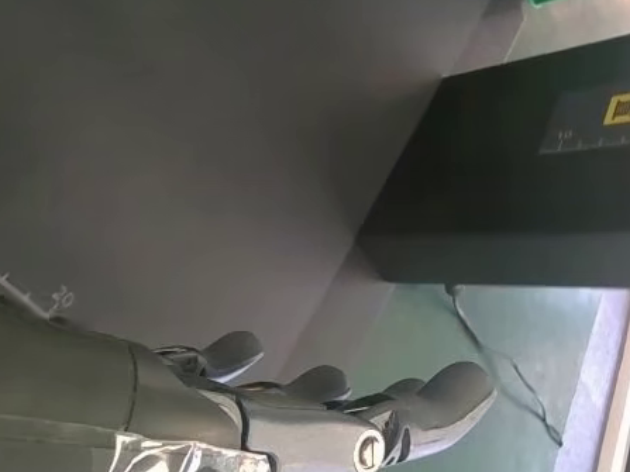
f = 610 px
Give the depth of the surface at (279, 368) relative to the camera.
roughly 285 millimetres
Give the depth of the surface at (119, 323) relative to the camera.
roughly 223 millimetres
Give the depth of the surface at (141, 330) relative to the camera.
roughly 230 millimetres
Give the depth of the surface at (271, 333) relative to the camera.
roughly 279 millimetres
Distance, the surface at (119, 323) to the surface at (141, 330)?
roughly 10 millimetres
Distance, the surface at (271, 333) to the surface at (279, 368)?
roughly 18 millimetres
